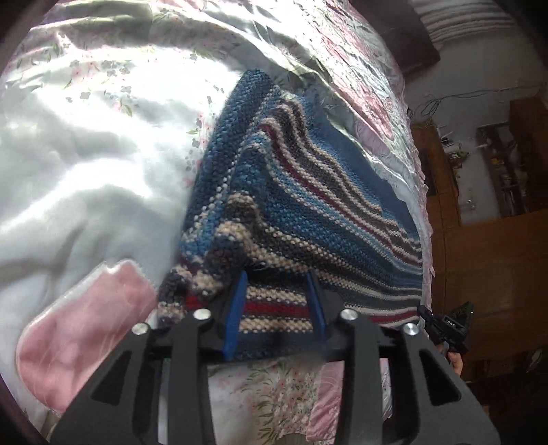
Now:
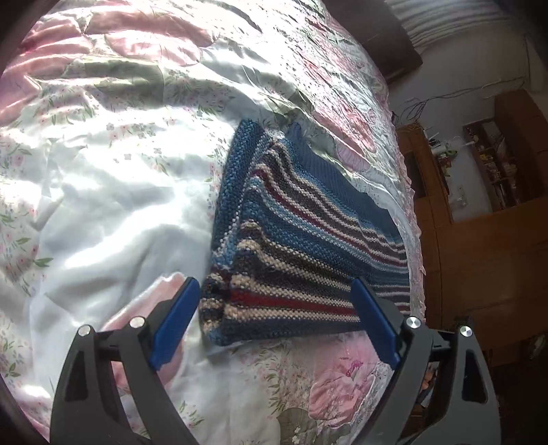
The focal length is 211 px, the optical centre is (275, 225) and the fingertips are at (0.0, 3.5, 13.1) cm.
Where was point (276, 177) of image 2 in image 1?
[287, 139]
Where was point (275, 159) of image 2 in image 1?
[288, 115]
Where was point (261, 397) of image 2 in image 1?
[249, 428]
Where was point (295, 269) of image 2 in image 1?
[301, 266]
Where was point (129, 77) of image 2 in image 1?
[112, 15]
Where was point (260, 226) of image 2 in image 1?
[256, 203]
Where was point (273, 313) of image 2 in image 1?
[263, 324]
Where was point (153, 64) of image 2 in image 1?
[142, 2]
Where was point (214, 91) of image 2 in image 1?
[215, 34]
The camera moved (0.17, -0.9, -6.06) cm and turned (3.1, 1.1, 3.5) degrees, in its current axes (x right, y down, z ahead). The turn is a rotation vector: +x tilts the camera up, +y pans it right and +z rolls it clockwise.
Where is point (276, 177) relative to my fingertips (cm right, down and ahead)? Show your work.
Same point in image 1: (287, 139)
Lens distortion: too large to triangulate
Estimated depth ≈ 22.1 cm
Right of the camera ≈ 0.1 cm
Down from the camera ≈ -5.2 cm
Offset = (right, down, depth) - fingertips = (0.1, -5.2, 22.1) - (0.0, 3.5, 13.1) = (0.1, -8.7, 9.0) cm
Would the fingertips close on that exact spot? no
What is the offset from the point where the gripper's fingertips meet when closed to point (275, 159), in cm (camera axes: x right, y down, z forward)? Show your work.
Same point in image 1: (288, 115)
Lens distortion: too large to triangulate
Estimated depth ≈ 22.0 cm
Right of the camera ≈ 0.0 cm
Down from the camera ≈ -7.2 cm
Offset = (right, down, depth) - fingertips = (0.0, -7.2, 22.0) - (0.0, 3.5, 13.1) = (0.0, -10.7, 8.9) cm
Would the fingertips close on that exact spot? no
